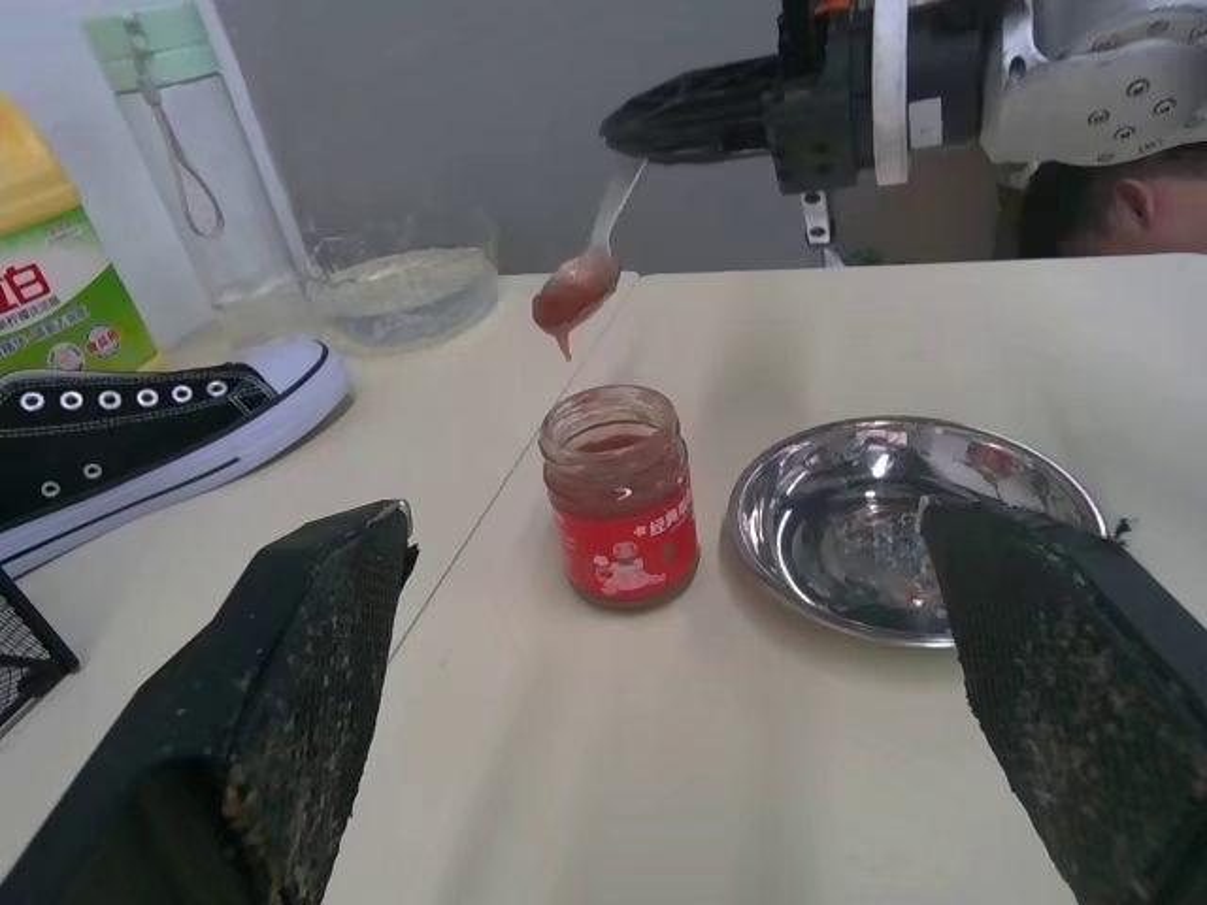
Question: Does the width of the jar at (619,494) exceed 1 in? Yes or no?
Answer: yes

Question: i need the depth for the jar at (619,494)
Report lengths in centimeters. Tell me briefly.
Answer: The jar at (619,494) appears at a camera distance of 25.9 cm.

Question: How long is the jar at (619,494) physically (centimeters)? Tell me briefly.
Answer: At full length, the jar at (619,494) measures close to 8.5 cm.

